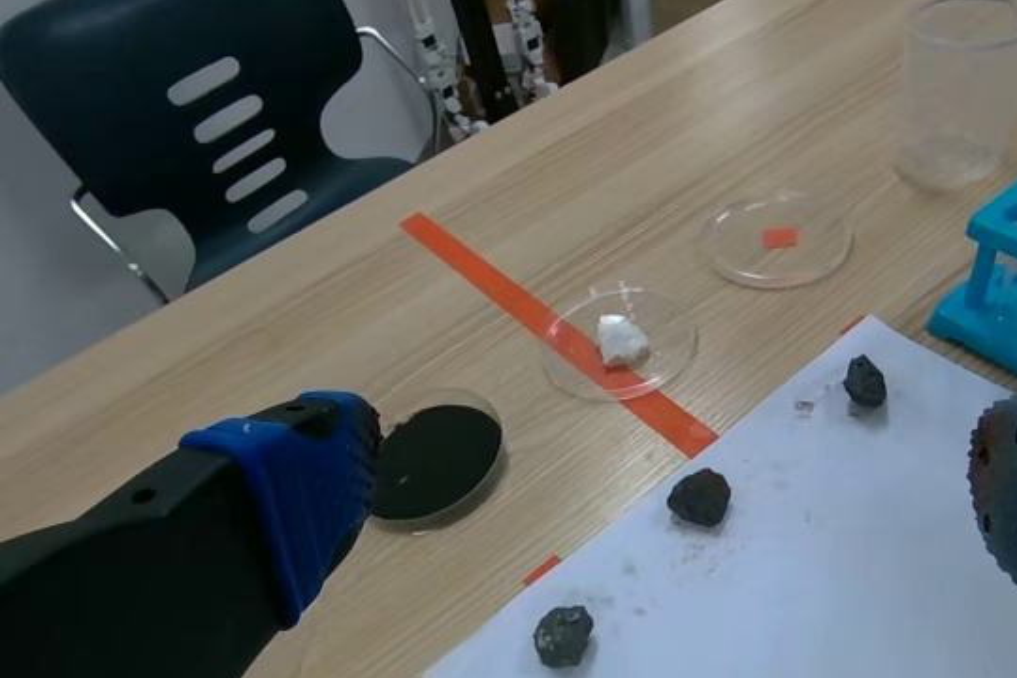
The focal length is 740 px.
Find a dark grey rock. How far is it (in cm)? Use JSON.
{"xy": [562, 631], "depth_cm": 30.3}
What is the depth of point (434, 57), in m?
1.307
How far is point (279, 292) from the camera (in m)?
0.526
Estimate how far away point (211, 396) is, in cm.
46.6
